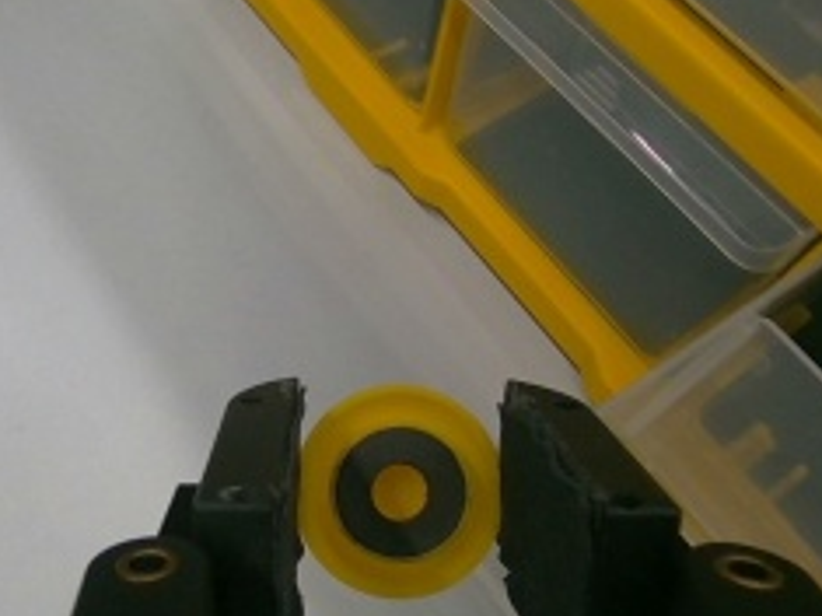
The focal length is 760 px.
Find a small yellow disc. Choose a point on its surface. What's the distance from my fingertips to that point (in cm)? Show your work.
Where the fingertips would meet: pixel (384, 429), depth ≈ 11.2 cm
Small yellow disc: pixel (400, 470), depth ≈ 8.8 cm
Ahead = object depth − fingertip depth = 8.8 − 11.2 = -2.4 cm
Right of the fingertips ≈ 0.0 cm
Down from the fingertips ≈ 0.3 cm
Distance = √(ahead² + right² + down²) = √((-2.4)² + 0.0² + 0.3²) = 2.4 cm
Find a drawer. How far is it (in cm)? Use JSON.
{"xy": [666, 232], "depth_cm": 20.3}
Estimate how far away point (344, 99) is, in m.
0.29
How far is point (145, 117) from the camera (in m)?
0.30
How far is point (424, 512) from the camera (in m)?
0.09
